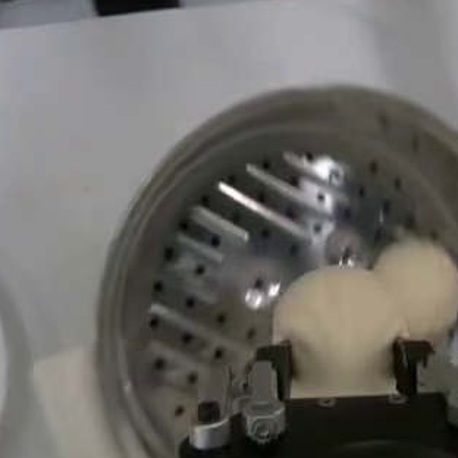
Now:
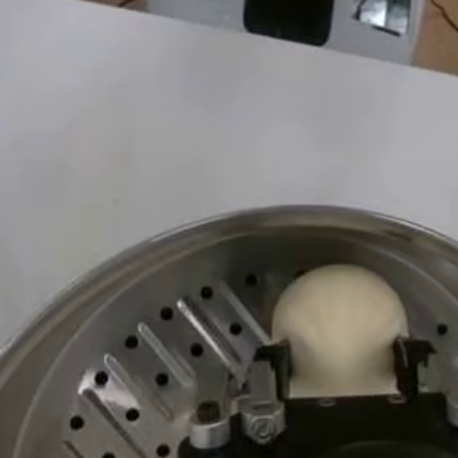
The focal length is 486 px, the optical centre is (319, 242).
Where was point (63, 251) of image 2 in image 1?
[62, 243]
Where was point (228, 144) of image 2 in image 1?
[155, 110]
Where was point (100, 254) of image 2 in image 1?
[92, 234]
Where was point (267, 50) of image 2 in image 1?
[154, 22]
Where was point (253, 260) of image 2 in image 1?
[227, 165]
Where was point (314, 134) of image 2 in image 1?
[219, 77]
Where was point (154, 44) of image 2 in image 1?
[60, 49]
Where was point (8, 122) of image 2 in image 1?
out of view
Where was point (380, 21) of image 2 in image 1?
out of view
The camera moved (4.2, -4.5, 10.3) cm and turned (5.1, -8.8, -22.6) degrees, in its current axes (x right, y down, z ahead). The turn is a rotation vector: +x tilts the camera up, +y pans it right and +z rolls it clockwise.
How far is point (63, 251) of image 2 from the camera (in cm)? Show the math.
Same point in image 1: (62, 243)
Lens distortion: small
Corrected for the turn = (62, 243) rotated by (-5.1, 8.8, 22.6) degrees = (160, 205)
Shift in x = 160 − 63 = 97 px
Pixels from centre = 160 − 319 = -159 px
Depth = (focal length × move right − pixels from centre × move ahead) ÷ shift = (486 × 4.2 − (-159) × 10.3) ÷ 97 = (2041.2 − (-1637.7)) ÷ 97 = 3678.9 ÷ 97 = 37.9 cm
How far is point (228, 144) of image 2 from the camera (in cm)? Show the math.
Same point in image 1: (155, 110)
Lens distortion: small
Corrected for the turn = (155, 110) rotated by (-5.1, 8.8, 22.6) degrees = (287, 122)
Shift in x = 287 − 228 = 59 px
Pixels from centre = 287 − 319 = -32 px
Depth = (focal length × move right − pixels from centre × move ahead) ÷ shift = (486 × 4.2 − (-32) × 10.3) ÷ 59 = (2041.2 − (-329.6)) ÷ 59 = 2370.8 ÷ 59 = 40.2 cm
